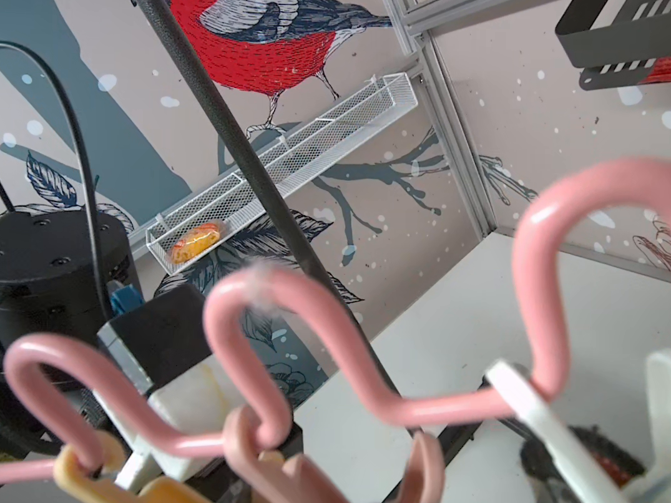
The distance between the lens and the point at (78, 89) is 61.9 cm.
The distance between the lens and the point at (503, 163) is 77.3 cm.
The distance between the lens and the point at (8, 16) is 58.0 cm.
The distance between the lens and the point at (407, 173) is 82.8 cm.
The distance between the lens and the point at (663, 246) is 56.4 cm.
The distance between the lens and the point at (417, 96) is 78.9 cm.
